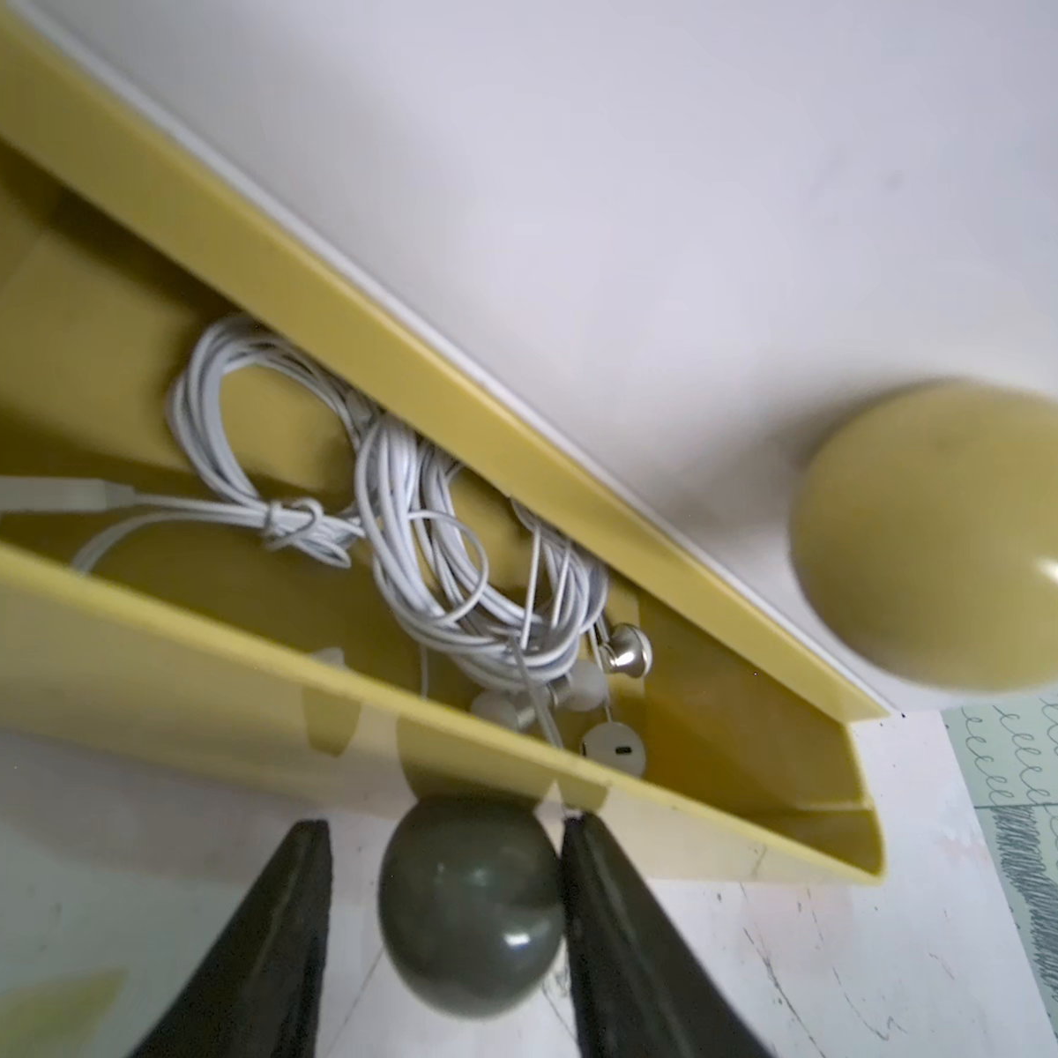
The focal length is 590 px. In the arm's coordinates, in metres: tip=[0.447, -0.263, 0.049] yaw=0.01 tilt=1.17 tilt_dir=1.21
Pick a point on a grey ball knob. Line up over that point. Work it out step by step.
Grey ball knob: at (472, 901)
Spot straight below the gripper: (447, 851)
Offset right in the image ≈ -0.009 m (measured in the arm's xy plane; from this camera angle, the point appears right of the landing spot)
Offset up in the image ≈ -0.007 m
Image right, in the arm's axes = (cos(yaw), sin(yaw)) = (cos(0.01), sin(0.01)) = (1.000, 0.010)
Image up, in the arm's axes = (-sin(yaw), cos(yaw)) = (-0.010, 1.000)
Move = offset right · image right + offset up · image up = -0.009 · (1.000, 0.010) + (-0.007) · (-0.010, 1.000) = (-0.009, -0.007) m
Target = tip + move = (0.447, -0.263) + (-0.009, -0.007) = (0.438, -0.270) m
Distance to move = √((-0.009)² + (-0.007)²) = 0.011 m
Lined up before moving (within 0.02 m)? 0.011 < 0.02, so yes
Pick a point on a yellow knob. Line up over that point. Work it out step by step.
Yellow knob: at (978, 512)
Spot straight below the gripper: (447, 851)
Offset right in the image ≈ -0.011 m (measured in the arm's xy plane; from this camera angle, the point appears right of the landing spot)
Offset up in the image ≈ 0.017 m
Image right, in the arm's axes = (cos(yaw), sin(yaw)) = (cos(0.01), sin(0.01)) = (1.000, 0.010)
Image up, in the arm's axes = (-sin(yaw), cos(yaw)) = (-0.010, 1.000)
Move = offset right · image right + offset up · image up = -0.011 · (1.000, 0.010) + 0.017 · (-0.010, 1.000) = (-0.011, 0.017) m
Target = tip + move = (0.447, -0.263) + (-0.011, 0.017) = (0.436, -0.246) m
Distance to move = √((-0.011)² + 0.017²) = 0.02025 m
Lined up before moving (within 0.02 m)? 0.02025 ≥ 0.02, so no
